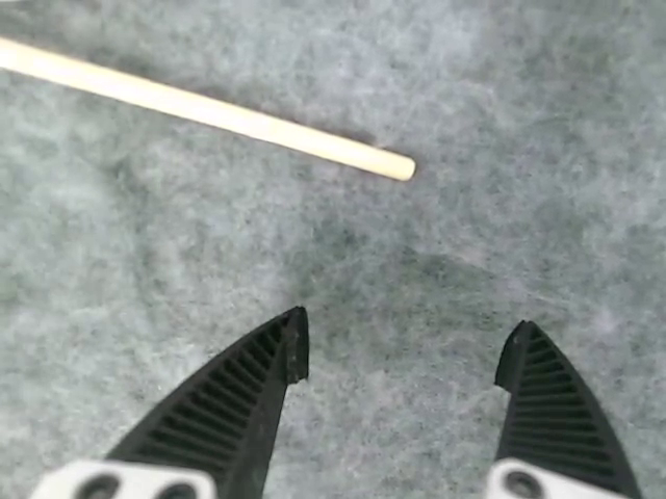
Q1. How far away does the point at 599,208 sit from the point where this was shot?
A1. 0.123 m

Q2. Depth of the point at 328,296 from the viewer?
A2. 0.126 m

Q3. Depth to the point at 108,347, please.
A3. 0.126 m

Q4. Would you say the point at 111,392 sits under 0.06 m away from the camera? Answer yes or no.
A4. No

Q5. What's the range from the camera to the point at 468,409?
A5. 0.133 m

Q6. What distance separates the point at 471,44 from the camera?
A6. 0.116 m

